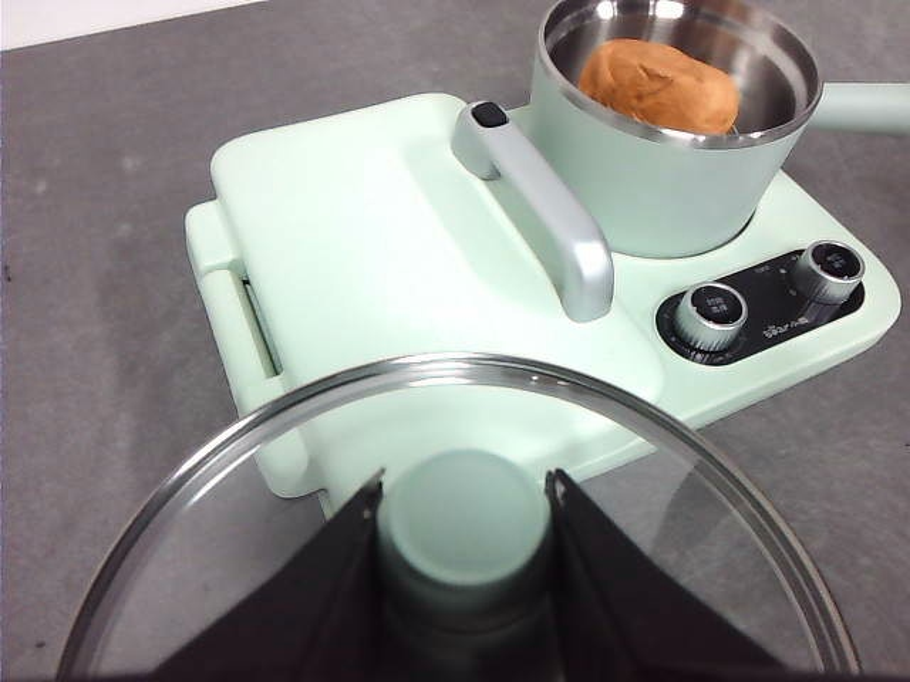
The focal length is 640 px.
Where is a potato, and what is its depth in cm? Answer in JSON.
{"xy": [657, 87], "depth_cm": 35.6}
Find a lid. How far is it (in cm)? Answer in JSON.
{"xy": [455, 540], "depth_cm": 10.4}
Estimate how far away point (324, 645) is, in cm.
8.2
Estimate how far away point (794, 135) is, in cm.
33.0
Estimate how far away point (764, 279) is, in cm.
37.4
